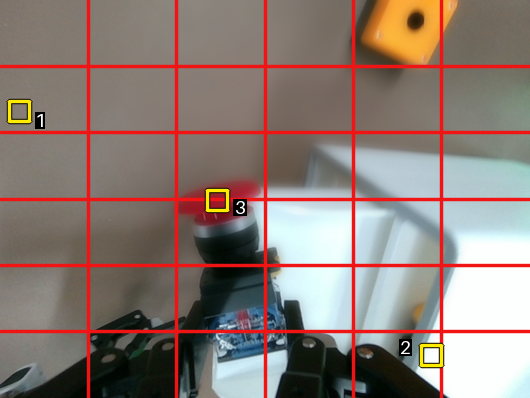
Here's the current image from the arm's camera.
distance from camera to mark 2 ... 10.4 inches
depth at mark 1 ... 14.6 inches
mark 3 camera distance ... 5.5 inches
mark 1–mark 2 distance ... 19.6 inches
